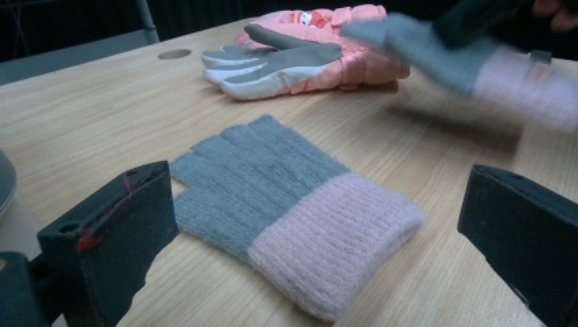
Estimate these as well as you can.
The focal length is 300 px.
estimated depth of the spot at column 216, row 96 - 31.5 centimeters.
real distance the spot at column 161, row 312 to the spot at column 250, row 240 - 5.0 centimeters.
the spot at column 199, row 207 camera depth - 17.3 centimeters.
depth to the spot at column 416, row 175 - 19.8 centimeters.
